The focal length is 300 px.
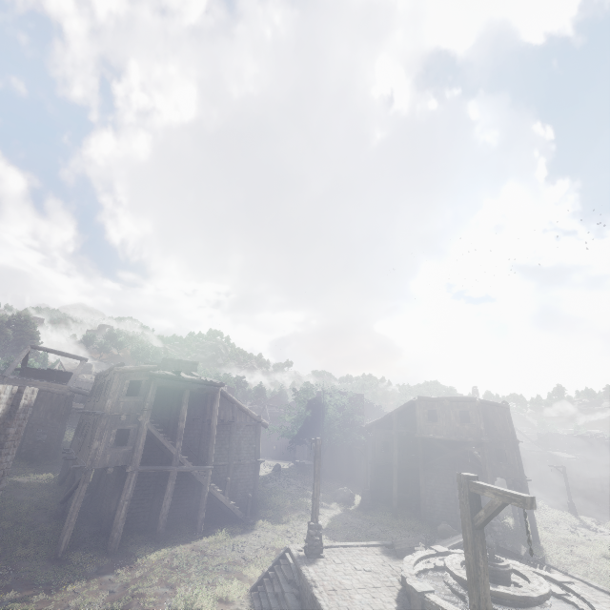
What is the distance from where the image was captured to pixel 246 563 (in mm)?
15789

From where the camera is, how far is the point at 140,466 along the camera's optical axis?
59.3 ft

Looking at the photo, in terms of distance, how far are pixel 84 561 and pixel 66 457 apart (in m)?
7.16

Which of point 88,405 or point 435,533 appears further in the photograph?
point 88,405

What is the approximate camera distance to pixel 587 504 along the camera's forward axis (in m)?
46.7

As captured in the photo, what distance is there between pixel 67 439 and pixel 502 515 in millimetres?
45704

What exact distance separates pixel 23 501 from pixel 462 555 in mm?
25662

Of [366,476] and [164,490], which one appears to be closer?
[164,490]

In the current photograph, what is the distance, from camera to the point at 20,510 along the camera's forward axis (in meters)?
18.8

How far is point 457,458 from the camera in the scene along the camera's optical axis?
2491 centimetres

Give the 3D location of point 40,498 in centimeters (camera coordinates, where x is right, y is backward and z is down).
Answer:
(-1760, -2030, 1284)

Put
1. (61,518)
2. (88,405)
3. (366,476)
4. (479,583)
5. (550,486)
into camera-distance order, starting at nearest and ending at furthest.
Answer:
(479,583) → (61,518) → (88,405) → (366,476) → (550,486)

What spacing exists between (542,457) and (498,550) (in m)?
47.5

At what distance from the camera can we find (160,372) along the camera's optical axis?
20.7 m

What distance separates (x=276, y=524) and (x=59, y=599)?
1283 cm

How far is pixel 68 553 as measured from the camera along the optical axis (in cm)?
1540

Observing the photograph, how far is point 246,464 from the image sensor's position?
24.4m

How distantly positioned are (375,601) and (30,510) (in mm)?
21199

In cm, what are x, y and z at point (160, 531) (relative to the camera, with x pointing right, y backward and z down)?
(-841, -1777, 1319)

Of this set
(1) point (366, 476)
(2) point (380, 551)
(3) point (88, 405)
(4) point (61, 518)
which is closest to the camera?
(2) point (380, 551)

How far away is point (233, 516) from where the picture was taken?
22.6m

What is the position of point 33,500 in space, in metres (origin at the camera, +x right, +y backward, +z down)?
(-17.75, -19.97, 12.82)

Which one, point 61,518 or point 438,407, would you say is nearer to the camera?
point 61,518
